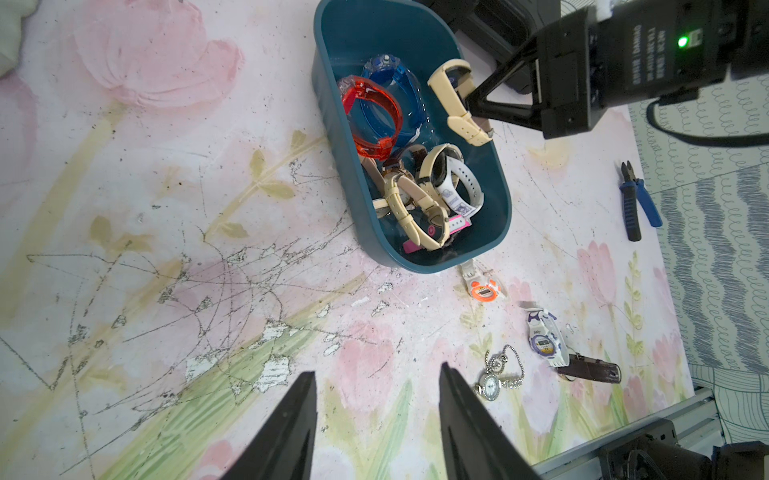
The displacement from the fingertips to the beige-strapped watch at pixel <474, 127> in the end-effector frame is 8.5 centimetres right, 5.9 centimetres up and 19.4 centimetres forward.
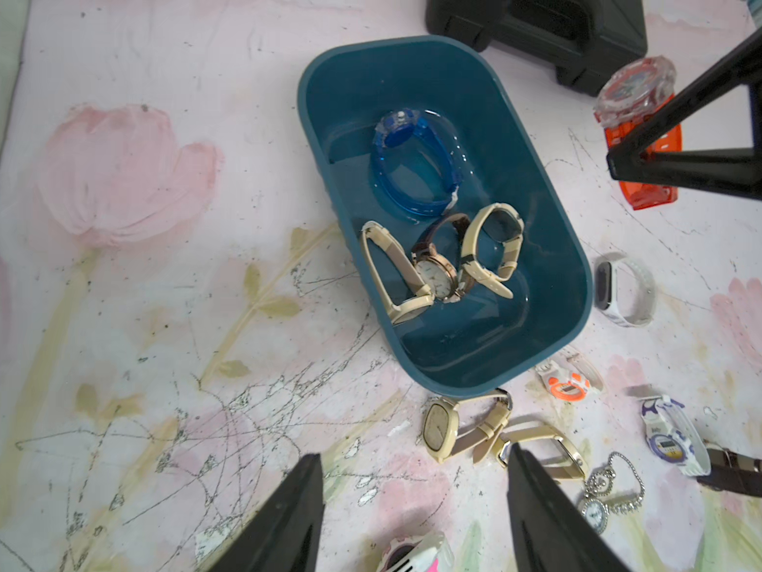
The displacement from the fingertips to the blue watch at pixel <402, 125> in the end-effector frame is 1.2 centimetres left, 7.6 centimetres up and 23.6 centimetres forward.
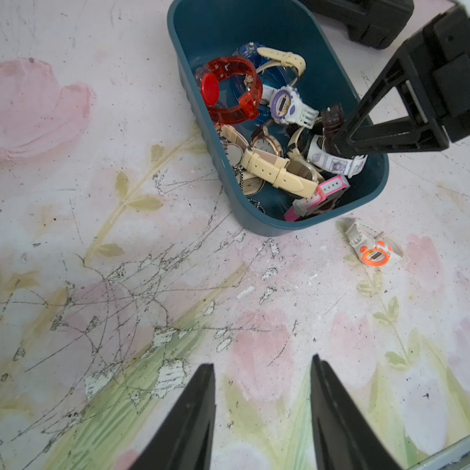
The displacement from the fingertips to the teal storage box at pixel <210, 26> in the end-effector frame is 5.6 centimetres left, 14.1 centimetres up and 28.1 centimetres forward.
